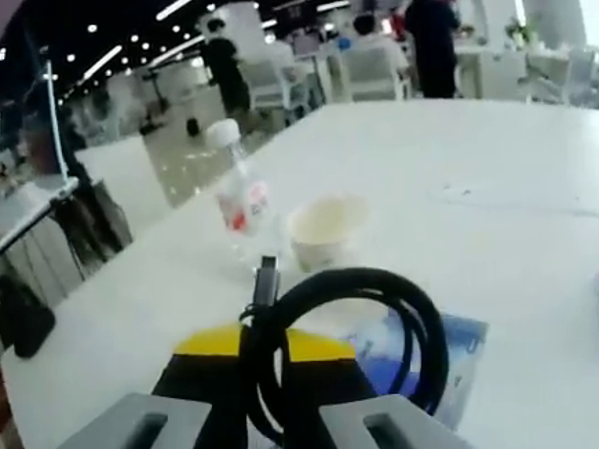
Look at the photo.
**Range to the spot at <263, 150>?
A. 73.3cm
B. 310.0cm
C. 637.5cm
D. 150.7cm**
A

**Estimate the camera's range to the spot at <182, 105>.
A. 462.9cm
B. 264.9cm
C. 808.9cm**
A

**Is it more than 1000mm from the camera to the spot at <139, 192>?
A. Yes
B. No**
A

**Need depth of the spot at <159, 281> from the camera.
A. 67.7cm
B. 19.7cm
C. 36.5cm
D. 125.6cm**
C

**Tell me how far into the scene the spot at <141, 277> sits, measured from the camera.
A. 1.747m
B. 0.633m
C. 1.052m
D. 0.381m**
D

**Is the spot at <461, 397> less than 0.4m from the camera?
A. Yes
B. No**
A

